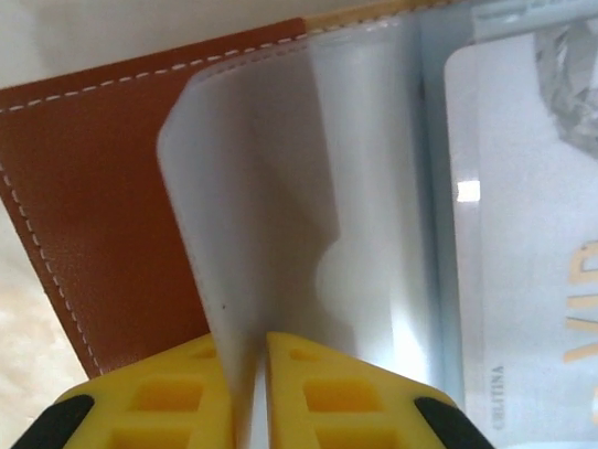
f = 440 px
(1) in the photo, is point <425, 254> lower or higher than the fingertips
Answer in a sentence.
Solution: Point <425, 254> is higher in the photo.
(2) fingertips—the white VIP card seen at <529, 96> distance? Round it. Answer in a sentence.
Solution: The gap between the jaw tips and the white VIP card seen at <529, 96> is about 7 centimeters.
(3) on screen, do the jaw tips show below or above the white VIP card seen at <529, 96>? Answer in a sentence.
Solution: In the picture, the jaw tips are below the white VIP card seen at <529, 96>.
